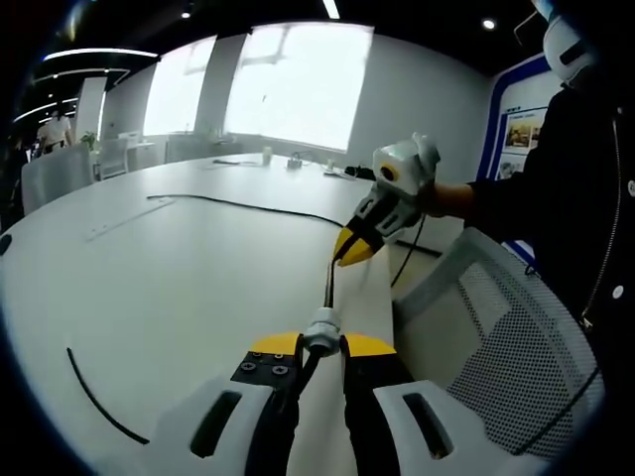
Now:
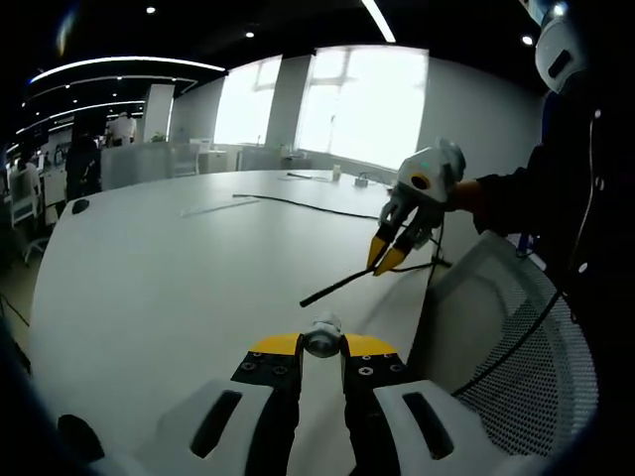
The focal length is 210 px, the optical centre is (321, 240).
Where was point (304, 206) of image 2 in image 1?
[228, 204]
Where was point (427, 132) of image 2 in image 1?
[366, 110]
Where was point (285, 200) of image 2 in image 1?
[206, 196]
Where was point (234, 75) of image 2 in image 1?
[166, 61]
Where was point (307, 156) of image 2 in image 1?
[236, 139]
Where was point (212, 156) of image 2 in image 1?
[141, 149]
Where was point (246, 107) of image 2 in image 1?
[176, 93]
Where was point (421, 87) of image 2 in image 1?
[362, 64]
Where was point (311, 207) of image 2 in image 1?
[236, 204]
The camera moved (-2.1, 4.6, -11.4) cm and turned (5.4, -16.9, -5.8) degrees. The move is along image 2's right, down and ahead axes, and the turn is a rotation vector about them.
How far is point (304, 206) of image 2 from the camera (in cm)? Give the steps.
In image 1: (228, 204)
Lens distortion: too large to triangulate
Depth by eye ≈ 73.1 cm
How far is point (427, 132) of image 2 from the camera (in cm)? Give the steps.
In image 1: (366, 110)
Lens distortion: too large to triangulate
Depth by eye ≈ 192.9 cm
